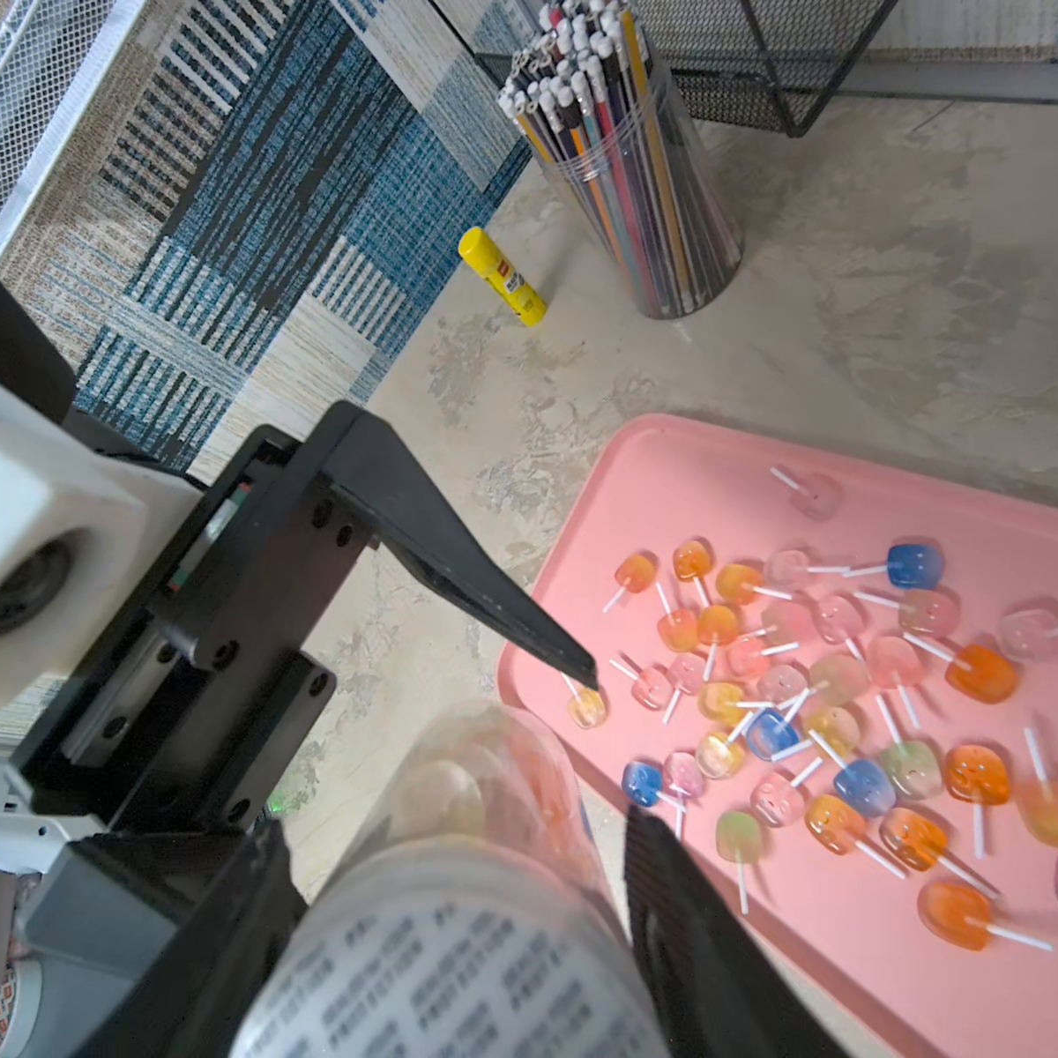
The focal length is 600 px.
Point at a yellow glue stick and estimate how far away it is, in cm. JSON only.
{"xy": [477, 248], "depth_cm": 48.0}
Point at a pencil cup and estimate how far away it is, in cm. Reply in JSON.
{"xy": [623, 167], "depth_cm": 34.8}
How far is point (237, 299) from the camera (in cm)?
63.6
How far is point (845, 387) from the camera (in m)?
0.349
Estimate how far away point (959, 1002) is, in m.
0.237
